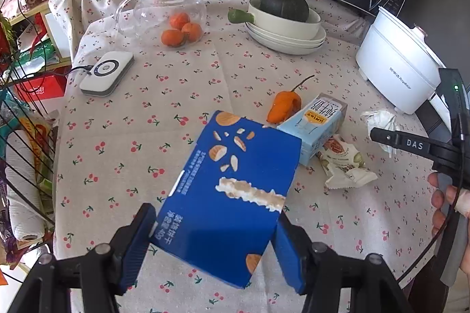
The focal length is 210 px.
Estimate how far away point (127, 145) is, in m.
0.231
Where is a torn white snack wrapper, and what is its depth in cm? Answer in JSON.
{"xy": [383, 119], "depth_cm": 19.3}
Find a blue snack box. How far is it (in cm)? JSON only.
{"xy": [217, 217], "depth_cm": 9.8}
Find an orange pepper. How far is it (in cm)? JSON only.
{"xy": [287, 102], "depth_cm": 25.1}
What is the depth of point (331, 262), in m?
0.062
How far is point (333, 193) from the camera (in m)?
0.223
